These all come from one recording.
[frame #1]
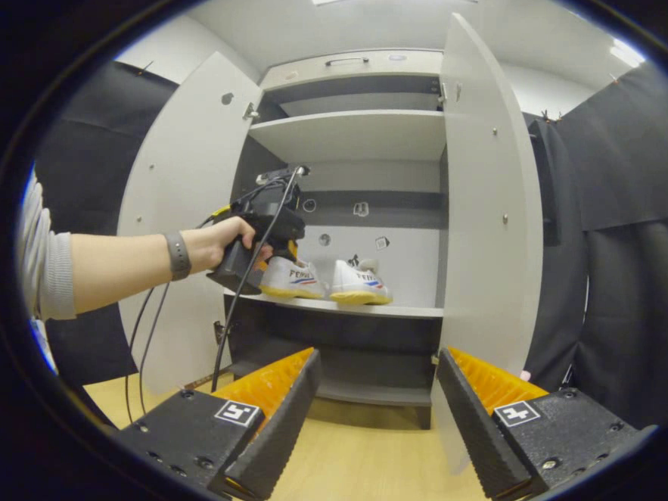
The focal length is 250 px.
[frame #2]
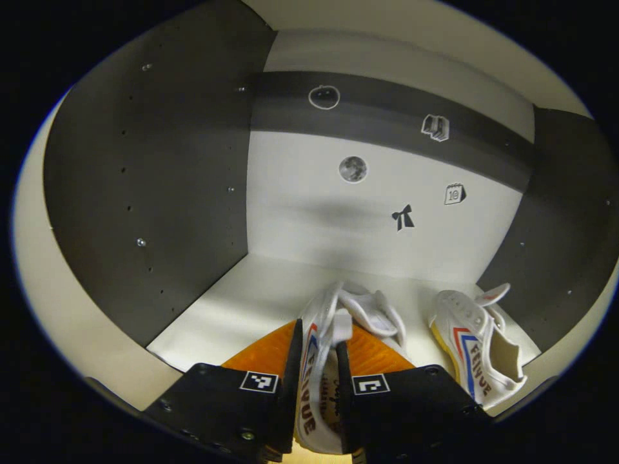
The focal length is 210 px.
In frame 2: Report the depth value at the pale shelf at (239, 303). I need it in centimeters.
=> About 22.9 cm.
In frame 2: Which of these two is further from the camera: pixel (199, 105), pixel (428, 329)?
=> Pixel (428, 329).
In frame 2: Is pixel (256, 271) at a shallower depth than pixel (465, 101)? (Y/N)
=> N.
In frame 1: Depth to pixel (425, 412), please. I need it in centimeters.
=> It's about 36.0 cm away.
